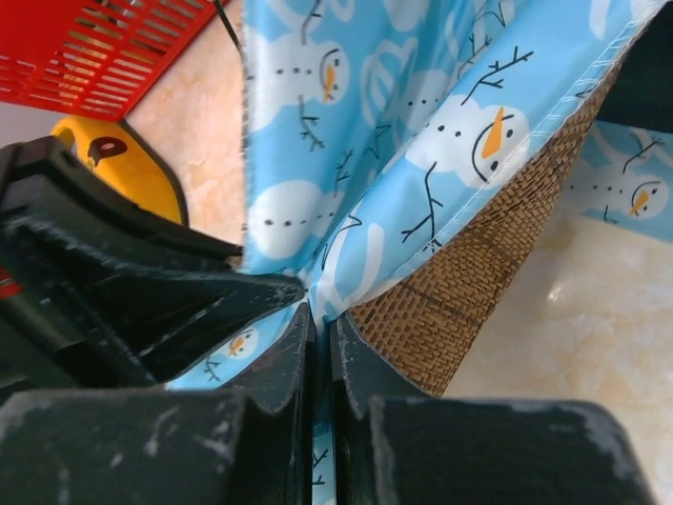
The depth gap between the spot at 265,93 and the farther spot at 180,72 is 0.335 meters.
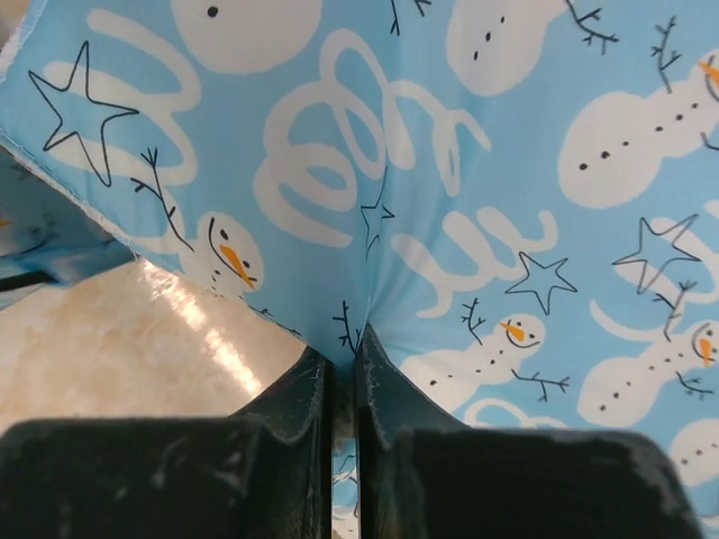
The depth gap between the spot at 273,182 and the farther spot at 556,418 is 0.044 meters.
